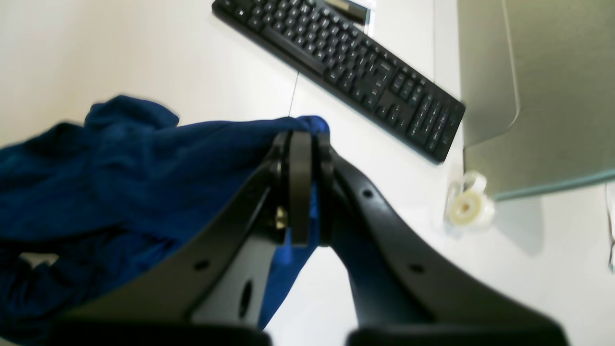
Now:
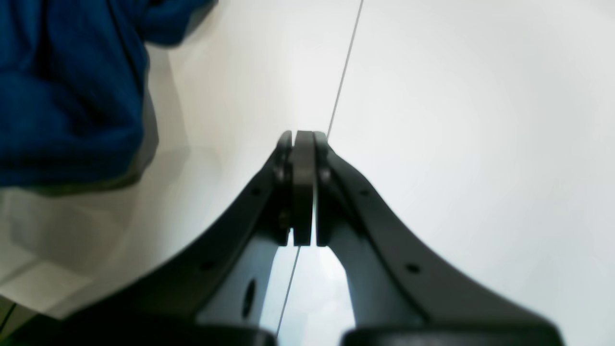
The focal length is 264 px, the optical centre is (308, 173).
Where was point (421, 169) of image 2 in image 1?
[305, 331]
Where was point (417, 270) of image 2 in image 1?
on the gripper
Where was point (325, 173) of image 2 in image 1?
on the gripper
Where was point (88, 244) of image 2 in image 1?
out of view
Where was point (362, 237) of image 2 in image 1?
on the gripper
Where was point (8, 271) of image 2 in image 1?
out of view
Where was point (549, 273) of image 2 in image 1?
out of view
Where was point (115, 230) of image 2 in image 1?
out of view
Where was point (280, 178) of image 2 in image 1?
on the gripper
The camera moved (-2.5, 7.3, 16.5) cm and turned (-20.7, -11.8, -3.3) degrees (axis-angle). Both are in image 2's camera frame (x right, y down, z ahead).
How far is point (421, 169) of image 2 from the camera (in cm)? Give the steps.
Match in image 1: (305, 331)
Lens distortion: small
With the camera's turn undone = (305, 331) rotated by (20.7, 11.8, 3.3) degrees = (352, 223)
Shift in x = 352 - 421 = -69 px
Pixels from centre = 352 - 308 = 44 px
Depth = (focal length · move right - pixels from centre · move ahead) / shift = (264 · (-2.5) - 44 · 16.5) / (-69) = (-660 - 726) / (-69) = -1386 / (-69) = 20.1 cm
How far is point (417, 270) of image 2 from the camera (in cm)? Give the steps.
Match in image 1: it moves with the camera, so can't triangulate
Depth ≈ 5.7 cm
